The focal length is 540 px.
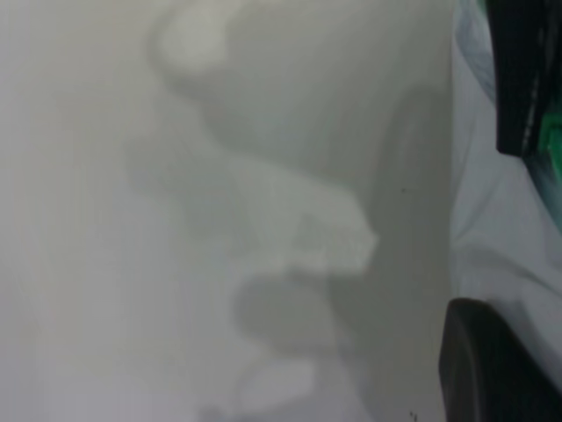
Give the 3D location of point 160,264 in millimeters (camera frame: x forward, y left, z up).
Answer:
(210, 49, -18)

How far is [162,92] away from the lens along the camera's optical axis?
0.218 m

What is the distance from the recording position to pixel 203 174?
21.4 cm

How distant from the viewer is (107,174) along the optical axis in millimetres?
216

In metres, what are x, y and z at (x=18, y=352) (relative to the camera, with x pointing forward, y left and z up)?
(0.206, 0.102, -0.051)

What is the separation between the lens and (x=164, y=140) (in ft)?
0.710

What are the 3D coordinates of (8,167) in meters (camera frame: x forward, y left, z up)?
(0.216, 0.111, 0.020)

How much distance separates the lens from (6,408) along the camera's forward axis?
7.97 inches

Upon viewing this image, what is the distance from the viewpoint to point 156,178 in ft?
0.704

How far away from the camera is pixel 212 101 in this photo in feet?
0.714

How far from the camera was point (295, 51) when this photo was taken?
0.219 metres

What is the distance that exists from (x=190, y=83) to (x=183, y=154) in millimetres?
29

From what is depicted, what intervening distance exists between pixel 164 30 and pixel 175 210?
0.075 metres

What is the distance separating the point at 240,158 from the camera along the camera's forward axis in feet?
0.703

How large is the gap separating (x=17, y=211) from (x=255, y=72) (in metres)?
0.109

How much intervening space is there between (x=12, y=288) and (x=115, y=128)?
0.242 ft

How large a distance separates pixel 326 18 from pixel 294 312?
0.119 m

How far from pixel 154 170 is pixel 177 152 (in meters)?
0.012
